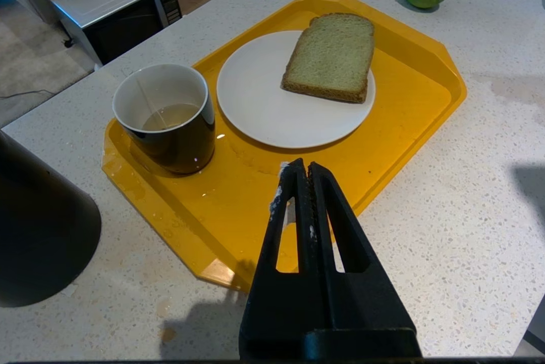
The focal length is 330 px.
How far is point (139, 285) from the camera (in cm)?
31.9
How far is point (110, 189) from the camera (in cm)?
37.2
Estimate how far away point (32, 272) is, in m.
0.28
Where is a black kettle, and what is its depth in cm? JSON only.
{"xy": [25, 216], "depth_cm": 25.5}
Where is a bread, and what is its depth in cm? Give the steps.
Pixel: (328, 67)
Edges: (294, 48), (371, 61)
Apparent size = sqrt((371 - 294)**2 + (61 - 48)**2) = 78 px
Actual size ~ 10.0 cm
Distance = focal length * actual size / apparent size = 330 * 10.0 / 78 = 42.3 cm
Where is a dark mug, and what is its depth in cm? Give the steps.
Pixel: (164, 90)
Edges: (151, 65), (181, 173)
Apparent size = sqrt((181 - 151)**2 + (173 - 65)**2) = 112 px
Actual size ~ 11.2 cm
Distance = focal length * actual size / apparent size = 330 * 11.2 / 112 = 33.0 cm
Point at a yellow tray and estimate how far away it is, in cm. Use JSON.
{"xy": [205, 209], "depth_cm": 35.7}
